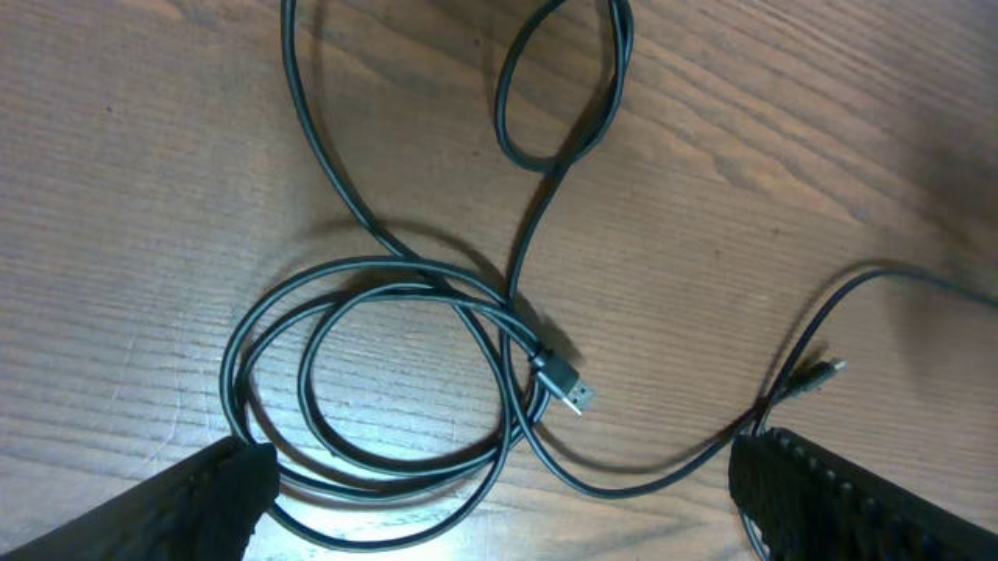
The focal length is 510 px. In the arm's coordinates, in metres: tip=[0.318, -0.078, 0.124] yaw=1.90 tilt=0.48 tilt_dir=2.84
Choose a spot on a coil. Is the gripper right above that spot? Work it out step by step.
Coil: pixel (467, 296)
Going straight down, the gripper lands at: (411, 334)
Gap right in the image ≈ 0.023 m
Gap up in the image ≈ 0.017 m
Image right, in the arm's axes = (cos(yaw), sin(yaw)) = (cos(1.90), sin(1.90)) = (-0.323, 0.946)
Image up, in the arm's axes = (-sin(yaw), cos(yaw)) = (-0.946, -0.323)
Move = gap right × image right + gap up × image up = 0.023 × (-0.323, 0.946) + 0.017 × (-0.946, -0.323) = (-0.024, 0.016) m
New position = tip + move = (0.318, -0.078) + (-0.024, 0.016) = (0.294, -0.062) m
Length of the move = √((-0.024)² + 0.016²) = 0.029 m
Lined up (within 0.02 m)? 0.029 ≥ 0.02, so no
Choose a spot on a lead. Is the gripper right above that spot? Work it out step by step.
Lead: pixel (657, 483)
Going straight down, the gripper lands at: (411, 334)
Gap right in the image ≈ 0.126 m
Gap up in the image ≈ -0.084 m
Image right, in the arm's axes = (cos(yaw), sin(yaw)) = (cos(1.90), sin(1.90)) = (-0.323, 0.946)
Image up, in the arm's axes = (-sin(yaw), cos(yaw)) = (-0.946, -0.323)
Move = gap right × image right + gap up × image up = 0.126 × (-0.323, 0.946) + (-0.084) × (-0.946, -0.323) = (0.039, 0.146) m
New position = tip + move = (0.318, -0.078) + (0.039, 0.146) = (0.357, 0.068) m
Length of the move = √(0.039² + 0.146²) = 0.151 m
Lined up (within 0.02 m)? 0.151 ≥ 0.02, so no
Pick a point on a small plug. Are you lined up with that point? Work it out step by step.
Small plug: pixel (822, 373)
Going straight down, the gripper lands at: (411, 334)
Gap right in the image ≈ 0.229 m
Gap up in the image ≈ -0.031 m
Image right, in the arm's axes = (cos(yaw), sin(yaw)) = (cos(1.90), sin(1.90)) = (-0.323, 0.946)
Image up, in the arm's axes = (-sin(yaw), cos(yaw)) = (-0.946, -0.323)
Move = gap right × image right + gap up × image up = 0.229 × (-0.323, 0.946) + (-0.031) × (-0.946, -0.323) = (-0.045, 0.227) m
New position = tip + move = (0.318, -0.078) + (-0.045, 0.227) = (0.273, 0.149) m
Length of the move = √((-0.045)² + 0.227²) = 0.231 m
Lined up (within 0.02 m)? 0.231 ≥ 0.02, so no
